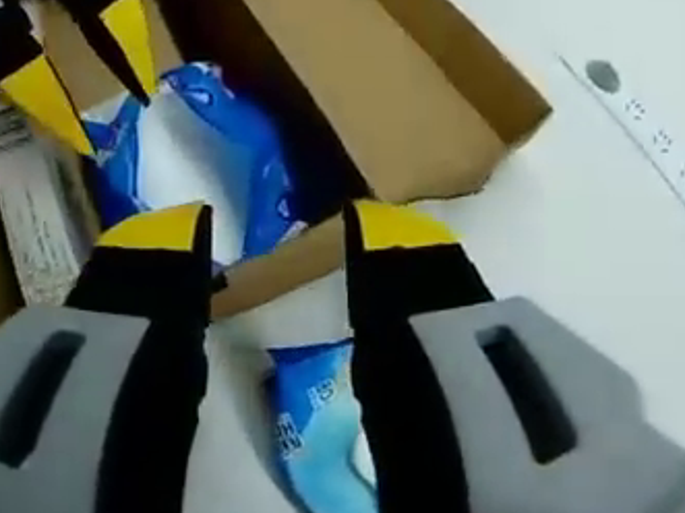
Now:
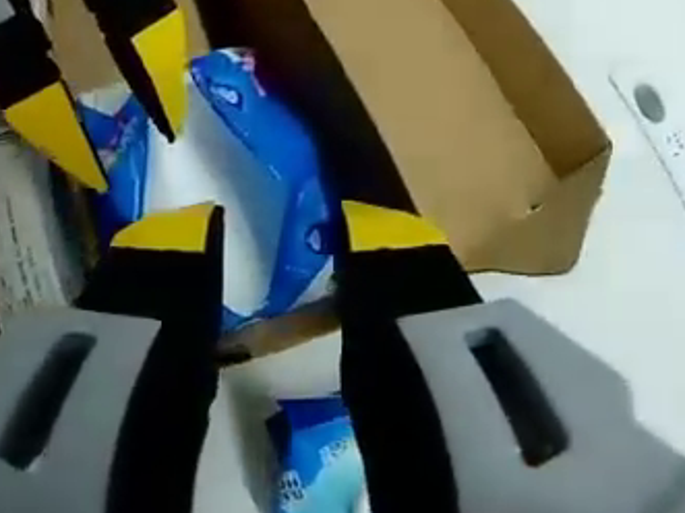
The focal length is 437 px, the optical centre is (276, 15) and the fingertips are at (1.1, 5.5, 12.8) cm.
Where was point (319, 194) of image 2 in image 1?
[281, 166]
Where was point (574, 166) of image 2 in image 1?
[519, 131]
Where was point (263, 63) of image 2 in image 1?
[228, 70]
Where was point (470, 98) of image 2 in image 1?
[416, 85]
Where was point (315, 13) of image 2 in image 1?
[269, 30]
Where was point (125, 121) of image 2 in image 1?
[118, 126]
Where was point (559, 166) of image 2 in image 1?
[504, 131]
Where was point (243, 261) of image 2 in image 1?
[222, 229]
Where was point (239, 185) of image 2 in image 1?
[215, 166]
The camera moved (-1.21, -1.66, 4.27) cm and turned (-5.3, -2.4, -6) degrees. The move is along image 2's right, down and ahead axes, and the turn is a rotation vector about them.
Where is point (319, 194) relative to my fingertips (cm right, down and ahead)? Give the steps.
In image 1: (281, 166)
Lens distortion: too large to triangulate
Estimated depth: about 15.6 cm
Right of the camera: about 1.6 cm
Down from the camera: about 6.9 cm
Offset = (right, down, depth) - fingertips = (1.6, 6.9, 15.6) - (1.1, 5.5, 12.8) = (0.5, 1.4, 2.8) cm
Between the fingers? no
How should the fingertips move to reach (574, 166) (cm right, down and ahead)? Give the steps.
In image 1: (519, 131)
Lens distortion: too large to triangulate
Estimated depth: about 19.6 cm
Right of the camera: about 17.0 cm
Down from the camera: about 8.7 cm
Offset = (right, down, depth) - fingertips = (17.0, 8.7, 19.6) - (1.1, 5.5, 12.8) = (15.9, 3.2, 6.8) cm
Between the fingers? no
